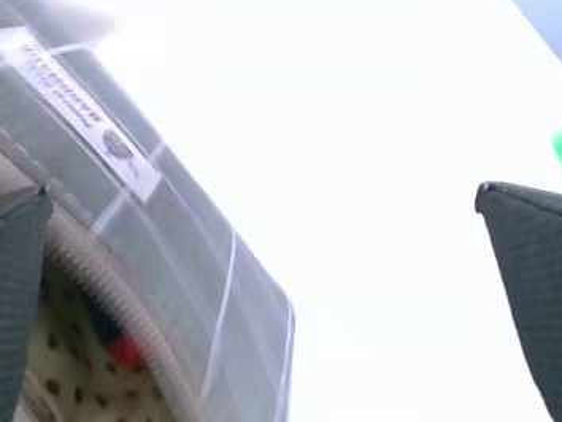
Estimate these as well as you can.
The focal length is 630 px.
Measured from the camera, the white label @ (65, 105) is 14.9 centimeters away.
Measured from the camera, the point at (84, 100) is 16.3 centimeters away.
Measured from the camera, the point at (269, 365) is 22.0 centimeters away.
Measured from the camera, the point at (269, 143) is 30.8 centimeters away.
Measured from the camera, the point at (229, 172) is 27.7 centimeters away.
